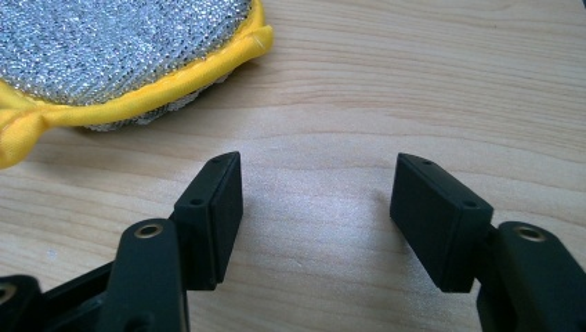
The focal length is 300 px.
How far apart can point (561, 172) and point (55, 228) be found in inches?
7.62

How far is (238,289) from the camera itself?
9.8 centimetres

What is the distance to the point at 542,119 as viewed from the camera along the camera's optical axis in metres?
0.131

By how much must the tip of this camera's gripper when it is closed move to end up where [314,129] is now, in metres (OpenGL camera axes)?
(0.000, 0.022, -0.015)

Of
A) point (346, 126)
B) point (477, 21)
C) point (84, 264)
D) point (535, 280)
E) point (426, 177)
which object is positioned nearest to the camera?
point (535, 280)

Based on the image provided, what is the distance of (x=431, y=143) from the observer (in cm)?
12.5

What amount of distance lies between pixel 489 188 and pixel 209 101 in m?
0.121

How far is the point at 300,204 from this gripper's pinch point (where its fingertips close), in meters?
0.010

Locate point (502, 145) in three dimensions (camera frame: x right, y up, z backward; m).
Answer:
(0.087, 0.008, -0.124)

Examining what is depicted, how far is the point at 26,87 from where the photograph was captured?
0.338 ft

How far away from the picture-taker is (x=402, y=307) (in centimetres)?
9.6

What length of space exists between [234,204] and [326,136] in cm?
5.6

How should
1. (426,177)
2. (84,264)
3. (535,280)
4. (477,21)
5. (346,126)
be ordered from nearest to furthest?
(535,280)
(426,177)
(84,264)
(346,126)
(477,21)

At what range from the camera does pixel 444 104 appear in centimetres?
13.4

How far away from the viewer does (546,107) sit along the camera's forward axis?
13.4cm

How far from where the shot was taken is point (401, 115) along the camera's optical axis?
13.1cm

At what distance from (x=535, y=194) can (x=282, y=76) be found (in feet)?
0.375

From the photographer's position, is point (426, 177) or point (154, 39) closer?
point (426, 177)

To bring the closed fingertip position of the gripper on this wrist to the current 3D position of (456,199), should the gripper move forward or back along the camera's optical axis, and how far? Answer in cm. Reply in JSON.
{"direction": "back", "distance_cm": 4.5}

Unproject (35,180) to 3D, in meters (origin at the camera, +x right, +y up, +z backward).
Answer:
(-0.100, -0.006, -0.115)

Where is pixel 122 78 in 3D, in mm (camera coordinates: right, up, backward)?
(-59, 30, -103)

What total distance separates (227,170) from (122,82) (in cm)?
5.5

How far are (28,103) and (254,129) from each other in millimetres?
79

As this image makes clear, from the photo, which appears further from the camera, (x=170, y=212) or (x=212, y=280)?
(x=170, y=212)

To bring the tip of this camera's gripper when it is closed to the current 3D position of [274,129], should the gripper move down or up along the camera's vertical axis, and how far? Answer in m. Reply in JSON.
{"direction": "up", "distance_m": 0.022}

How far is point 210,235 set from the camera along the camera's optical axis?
0.068 m

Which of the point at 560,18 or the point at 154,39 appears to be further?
the point at 560,18
